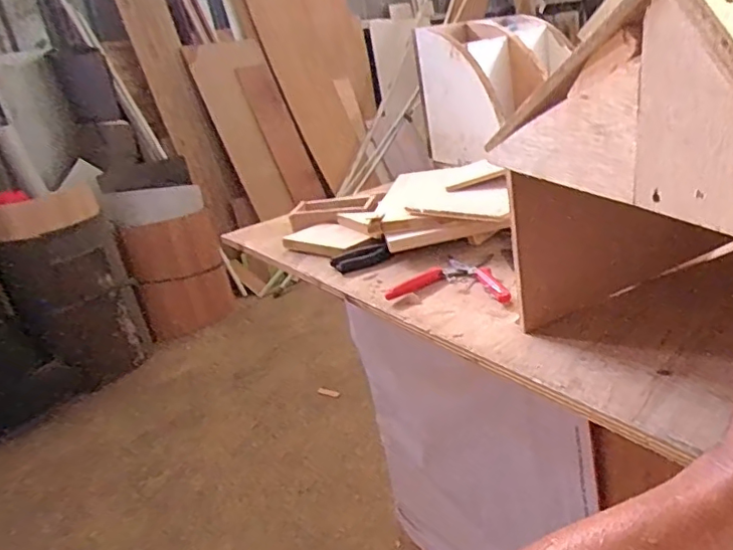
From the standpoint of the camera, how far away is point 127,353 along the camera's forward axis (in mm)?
2308

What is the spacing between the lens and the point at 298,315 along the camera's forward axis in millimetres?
2193

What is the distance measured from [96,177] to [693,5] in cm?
210.9

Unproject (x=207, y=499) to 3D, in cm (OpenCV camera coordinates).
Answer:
(-38.1, 55.4, 146.6)

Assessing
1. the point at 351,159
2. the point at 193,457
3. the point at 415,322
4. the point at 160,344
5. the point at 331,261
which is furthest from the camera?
the point at 351,159

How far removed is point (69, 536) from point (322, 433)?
0.628 meters

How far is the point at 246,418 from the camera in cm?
172.3

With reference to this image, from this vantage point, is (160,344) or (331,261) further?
(160,344)

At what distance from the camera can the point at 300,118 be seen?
267.6 cm

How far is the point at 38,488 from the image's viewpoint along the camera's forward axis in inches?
63.39

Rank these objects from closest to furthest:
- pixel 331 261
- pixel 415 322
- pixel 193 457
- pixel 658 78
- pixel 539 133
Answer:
pixel 658 78 < pixel 539 133 < pixel 415 322 < pixel 331 261 < pixel 193 457

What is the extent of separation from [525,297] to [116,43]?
2.038m

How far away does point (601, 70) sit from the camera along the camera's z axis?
0.356 metres

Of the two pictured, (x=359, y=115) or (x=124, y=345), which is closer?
(x=124, y=345)

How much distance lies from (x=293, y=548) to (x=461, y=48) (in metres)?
1.104

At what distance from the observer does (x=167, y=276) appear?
2.328 meters

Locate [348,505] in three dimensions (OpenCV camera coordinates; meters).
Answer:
(-0.037, 0.544, 1.355)

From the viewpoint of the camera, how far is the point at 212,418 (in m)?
1.730

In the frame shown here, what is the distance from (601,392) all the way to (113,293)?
2.035 m

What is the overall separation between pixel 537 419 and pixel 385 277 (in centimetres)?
29.6

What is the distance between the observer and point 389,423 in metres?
1.127

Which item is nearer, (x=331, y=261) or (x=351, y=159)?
(x=331, y=261)

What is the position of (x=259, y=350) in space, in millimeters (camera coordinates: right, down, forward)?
(-362, 267, 2071)
